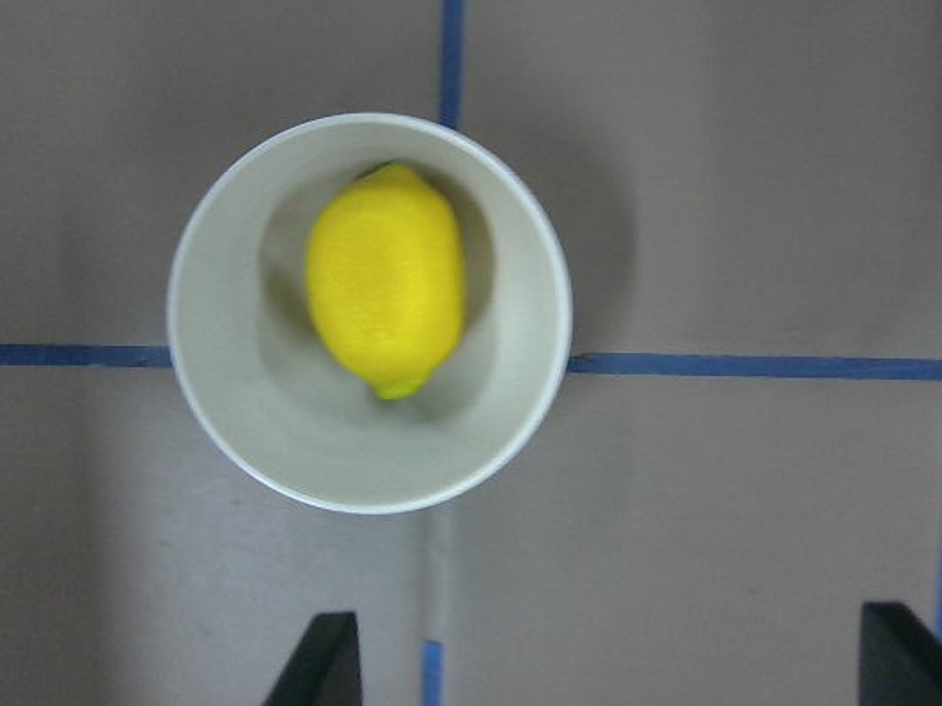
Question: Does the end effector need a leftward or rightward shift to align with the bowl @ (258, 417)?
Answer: left

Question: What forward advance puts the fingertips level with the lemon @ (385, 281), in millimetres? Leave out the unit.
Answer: 171

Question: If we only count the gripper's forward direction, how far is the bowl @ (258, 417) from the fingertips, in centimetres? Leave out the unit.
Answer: 18.1

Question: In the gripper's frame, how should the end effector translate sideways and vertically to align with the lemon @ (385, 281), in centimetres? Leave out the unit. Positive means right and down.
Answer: -7.5, -6.0

